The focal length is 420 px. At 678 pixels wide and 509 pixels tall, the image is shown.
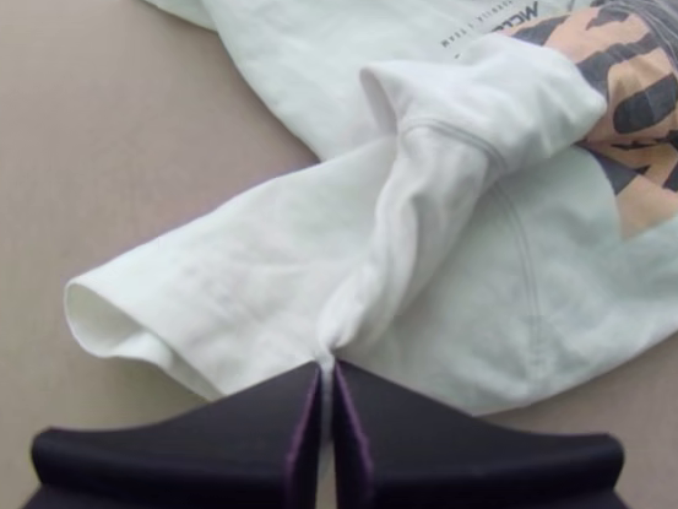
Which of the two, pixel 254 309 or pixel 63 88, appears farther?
pixel 63 88

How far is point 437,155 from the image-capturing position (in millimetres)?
123

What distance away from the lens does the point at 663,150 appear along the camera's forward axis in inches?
6.67

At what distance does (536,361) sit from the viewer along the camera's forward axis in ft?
0.483

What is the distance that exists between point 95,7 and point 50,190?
4.47 inches

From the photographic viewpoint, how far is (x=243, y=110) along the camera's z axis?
0.607 ft

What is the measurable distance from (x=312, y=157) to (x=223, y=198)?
0.043 metres

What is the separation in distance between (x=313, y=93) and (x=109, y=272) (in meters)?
0.115

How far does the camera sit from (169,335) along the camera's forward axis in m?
0.125

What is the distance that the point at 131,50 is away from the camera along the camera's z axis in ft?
0.601

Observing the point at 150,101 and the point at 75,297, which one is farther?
the point at 150,101

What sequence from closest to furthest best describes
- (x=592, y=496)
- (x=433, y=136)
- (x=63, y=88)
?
(x=592, y=496) < (x=433, y=136) < (x=63, y=88)

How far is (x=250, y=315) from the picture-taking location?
0.426 ft

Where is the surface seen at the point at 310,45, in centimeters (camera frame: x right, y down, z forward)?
(-1.3, -9.9, 18.4)

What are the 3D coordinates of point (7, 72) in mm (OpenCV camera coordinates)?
(-192, -108, 173)

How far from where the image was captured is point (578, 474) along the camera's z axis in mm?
37

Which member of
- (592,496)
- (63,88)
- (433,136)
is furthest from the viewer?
(63,88)

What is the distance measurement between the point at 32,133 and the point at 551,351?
0.263 m

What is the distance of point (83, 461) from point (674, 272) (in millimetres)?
219

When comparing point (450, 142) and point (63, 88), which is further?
point (63, 88)

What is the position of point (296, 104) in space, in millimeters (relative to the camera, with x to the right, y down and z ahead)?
(-19, -67, 181)

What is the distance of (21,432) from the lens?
15.1cm
